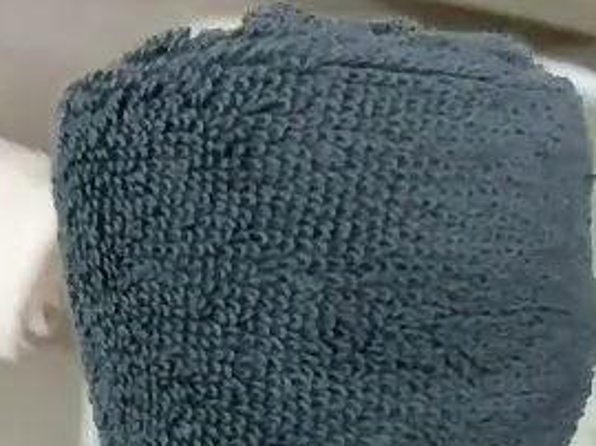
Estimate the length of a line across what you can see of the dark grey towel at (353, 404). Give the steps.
Actual span ≈ 6.1 cm
Endpoints: (98, 420), (587, 391)
Span in the image = √((587 − 98)² + (420 − 391)²) = 490 px
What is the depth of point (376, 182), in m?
0.082
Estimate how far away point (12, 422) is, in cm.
32.0
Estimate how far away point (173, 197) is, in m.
0.082
